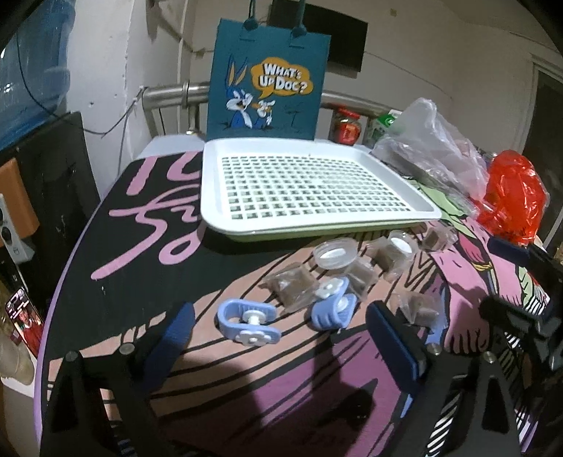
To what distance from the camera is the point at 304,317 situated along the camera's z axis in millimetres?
160

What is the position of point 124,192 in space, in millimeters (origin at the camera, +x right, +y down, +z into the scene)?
(-224, -55, 262)

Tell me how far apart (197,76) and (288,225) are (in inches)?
62.87

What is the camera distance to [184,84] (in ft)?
1.393

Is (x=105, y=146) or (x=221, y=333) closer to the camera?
(x=221, y=333)

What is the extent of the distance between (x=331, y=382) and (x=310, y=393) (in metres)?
0.017

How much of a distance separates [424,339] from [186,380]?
0.617 feet

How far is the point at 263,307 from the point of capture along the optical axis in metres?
0.142

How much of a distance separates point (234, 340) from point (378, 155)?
1.763 ft

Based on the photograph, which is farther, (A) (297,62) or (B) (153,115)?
(B) (153,115)

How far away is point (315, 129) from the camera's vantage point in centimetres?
51.1

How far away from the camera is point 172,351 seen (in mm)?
77

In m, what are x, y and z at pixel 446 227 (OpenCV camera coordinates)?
(0.282, -0.006, 0.307)

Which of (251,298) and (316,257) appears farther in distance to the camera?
(316,257)

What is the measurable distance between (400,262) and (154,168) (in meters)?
0.381

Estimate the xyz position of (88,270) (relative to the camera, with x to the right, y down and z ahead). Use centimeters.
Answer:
(-18.3, 3.7, 15.1)

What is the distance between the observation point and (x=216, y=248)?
0.205 meters

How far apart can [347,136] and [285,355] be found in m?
0.595

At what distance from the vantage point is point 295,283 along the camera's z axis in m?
0.163

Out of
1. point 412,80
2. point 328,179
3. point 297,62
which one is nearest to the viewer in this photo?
point 328,179

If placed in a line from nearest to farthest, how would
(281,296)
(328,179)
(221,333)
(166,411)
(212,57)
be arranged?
1. (166,411)
2. (221,333)
3. (281,296)
4. (328,179)
5. (212,57)

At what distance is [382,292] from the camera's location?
0.188 metres

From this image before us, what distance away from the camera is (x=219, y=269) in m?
0.186
